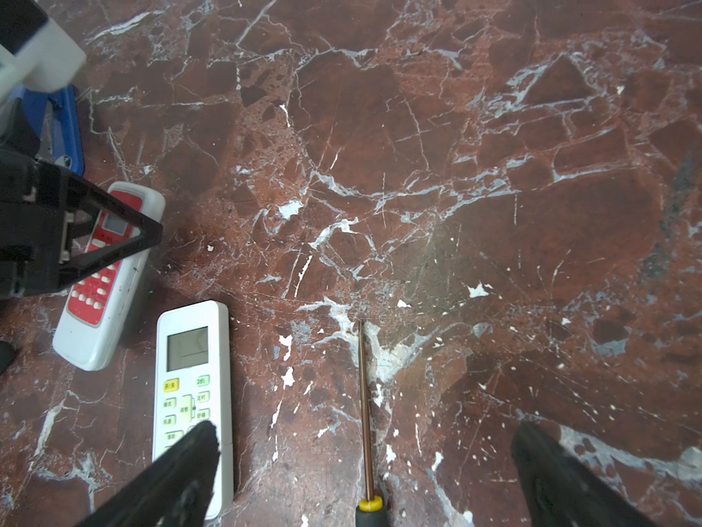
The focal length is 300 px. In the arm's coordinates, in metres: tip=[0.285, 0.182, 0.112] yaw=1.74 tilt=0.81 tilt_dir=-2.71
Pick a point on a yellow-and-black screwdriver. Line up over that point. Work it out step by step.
Yellow-and-black screwdriver: at (365, 400)
Spot straight below the gripper: (402, 401)
Error right in the picture ≈ -0.023 m
Error up in the picture ≈ 0.001 m
Picture right, in the arm's axes = (cos(yaw), sin(yaw)) = (cos(1.74), sin(1.74)) = (-0.168, 0.986)
Picture up, in the arm's axes = (-sin(yaw), cos(yaw)) = (-0.986, -0.168)
Move = error right * picture right + error up * picture up = -0.023 * (-0.168, 0.986) + 0.001 * (-0.986, -0.168) = (0.003, -0.023) m
Target = tip + move = (0.285, 0.182) + (0.003, -0.023) = (0.288, 0.159) m
Distance to move = sqrt(0.003^2 + (-0.023)^2) = 0.023 m
Lined up already (within 0.02 m)? 0.023 >= 0.02, so no
